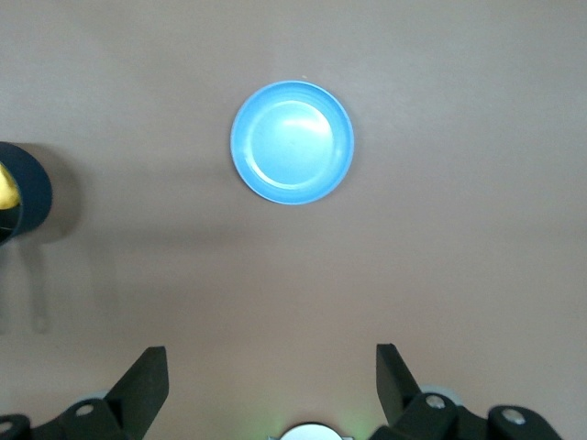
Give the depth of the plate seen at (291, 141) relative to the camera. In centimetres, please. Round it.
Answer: about 59 cm
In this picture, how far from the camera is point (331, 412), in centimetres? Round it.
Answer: about 73 cm
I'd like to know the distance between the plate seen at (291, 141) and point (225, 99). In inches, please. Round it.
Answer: about 5 in
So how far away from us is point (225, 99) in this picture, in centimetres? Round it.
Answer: about 58 cm
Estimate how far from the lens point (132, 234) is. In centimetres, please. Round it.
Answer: about 63 cm
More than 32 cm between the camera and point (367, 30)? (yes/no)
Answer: yes
